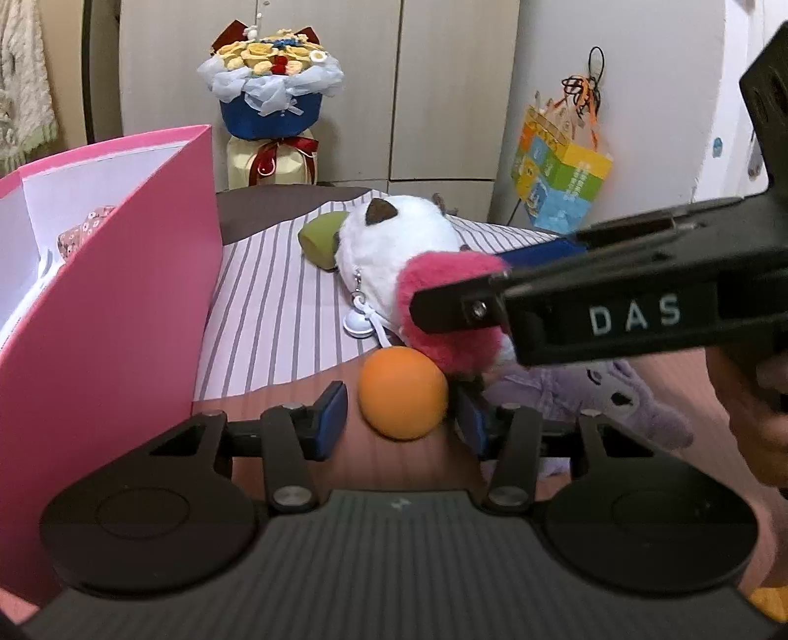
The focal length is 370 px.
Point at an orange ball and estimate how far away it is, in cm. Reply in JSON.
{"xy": [403, 390], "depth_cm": 14.0}
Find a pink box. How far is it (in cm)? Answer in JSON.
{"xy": [102, 336], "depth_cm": 8.0}
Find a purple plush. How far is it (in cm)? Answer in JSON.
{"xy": [608, 387], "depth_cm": 15.6}
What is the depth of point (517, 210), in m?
1.031
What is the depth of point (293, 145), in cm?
64.7
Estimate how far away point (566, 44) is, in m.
0.665
